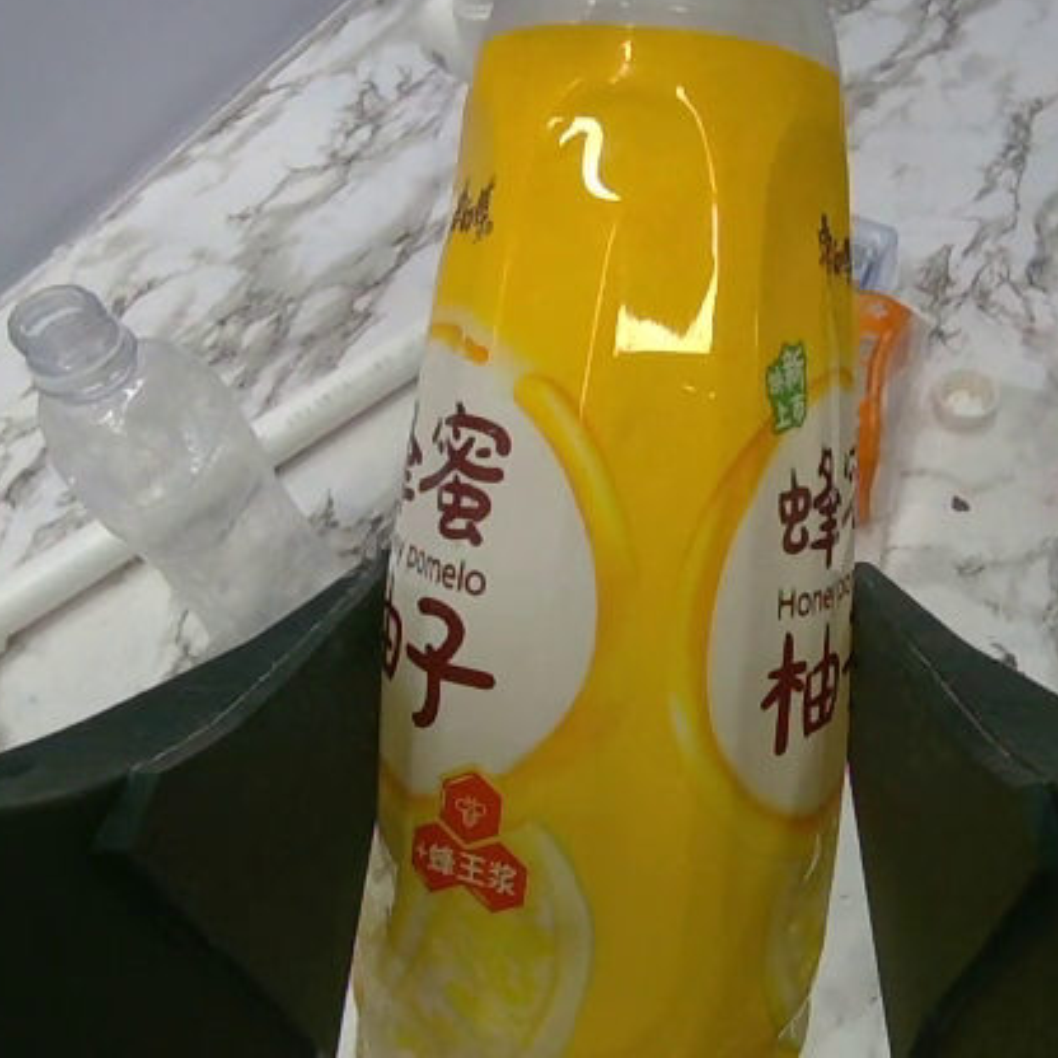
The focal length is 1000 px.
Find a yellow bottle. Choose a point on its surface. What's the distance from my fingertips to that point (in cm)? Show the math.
Where the fingertips would meet: at (619, 586), depth: about 14.9 cm
Yellow bottle: at (614, 738), depth: about 10.7 cm
Forward = object depth - fingertip depth = 10.7 - 14.9 = -4.2 cm
Right of the fingertips: about 0.1 cm
Down from the fingertips: about 1.1 cm
Distance = sqrt(forward^2 + right^2 + down^2) = sqrt((-4.2)^2 + 0.1^2 + 1.1^2) = 4.3 cm
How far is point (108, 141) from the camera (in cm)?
65.5
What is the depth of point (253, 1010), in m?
0.092
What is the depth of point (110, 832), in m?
0.069
